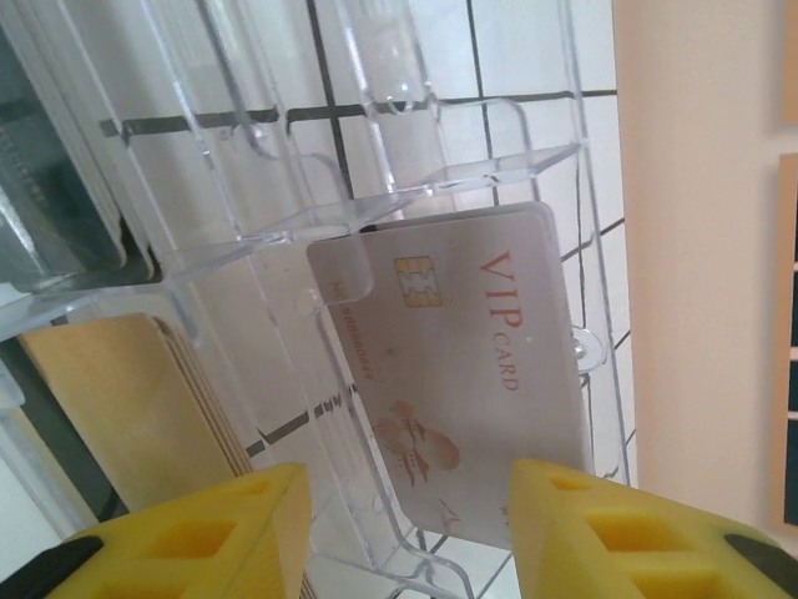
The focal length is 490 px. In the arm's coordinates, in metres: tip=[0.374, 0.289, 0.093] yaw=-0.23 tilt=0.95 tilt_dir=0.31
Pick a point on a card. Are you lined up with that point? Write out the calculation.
Card: pixel (461, 362)
Where the gripper would land if lowered straight down: (205, 420)
Gap right in the image ≈ 0.014 m
Gap up in the image ≈ 0.022 m
Image right, in the arm's axes = (cos(yaw), sin(yaw)) = (cos(-0.23), sin(-0.23)) = (0.974, -0.228)
Image up, in the arm's axes = (-sin(yaw), cos(yaw)) = (0.228, 0.974)
Move = gap right * image right + gap up * image up = 0.014 * (0.974, -0.228) + 0.022 * (0.228, 0.974) = (0.019, 0.018) m
Target = tip + move = (0.374, 0.289) + (0.019, 0.018) = (0.393, 0.307) m
Length of the move = sqrt(0.019^2 + 0.018^2) = 0.026 m
Lined up (within 0.02 m)? 0.026 >= 0.02, so no
